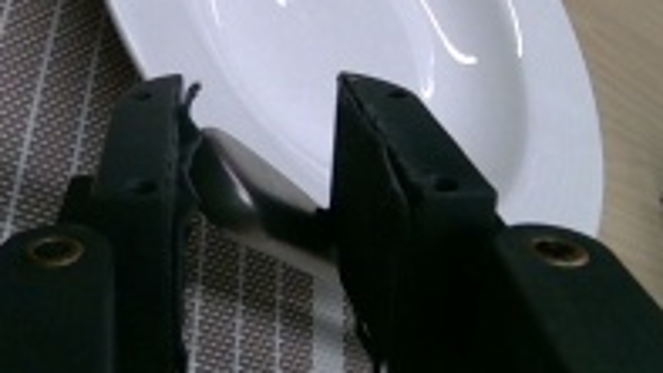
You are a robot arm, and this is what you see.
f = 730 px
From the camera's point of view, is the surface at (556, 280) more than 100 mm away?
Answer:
No
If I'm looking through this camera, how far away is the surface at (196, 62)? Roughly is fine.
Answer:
170 mm
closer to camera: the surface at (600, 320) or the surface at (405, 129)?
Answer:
The surface at (600, 320)
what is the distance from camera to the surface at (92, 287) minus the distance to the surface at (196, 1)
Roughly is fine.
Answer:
-136 mm
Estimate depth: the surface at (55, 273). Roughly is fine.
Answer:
65 mm
